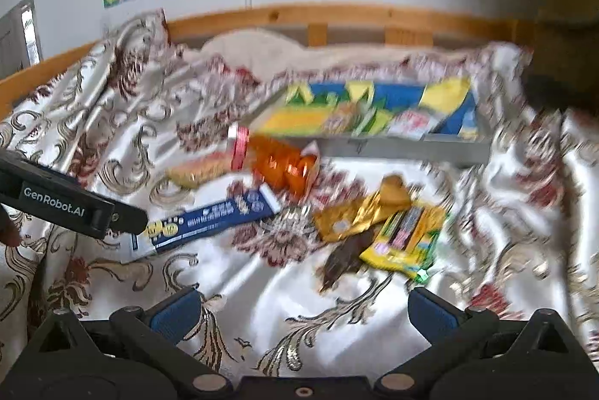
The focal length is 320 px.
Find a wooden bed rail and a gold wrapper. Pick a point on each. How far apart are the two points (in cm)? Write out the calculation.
Wooden bed rail: pixel (406, 27), depth ≈ 64.3 cm
Gold wrapper: pixel (342, 221), depth ≈ 30.6 cm
Offset across the image ≈ 49.2 cm
Depth offset = 64.3 - 30.6 = 33.7 cm
Straight-line distance = √(offset across the image² + depth offset²) = √(49.2² + 33.7²) = 59.6 cm
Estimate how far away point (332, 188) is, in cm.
34.9
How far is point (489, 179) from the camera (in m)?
0.333
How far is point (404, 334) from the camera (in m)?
0.197
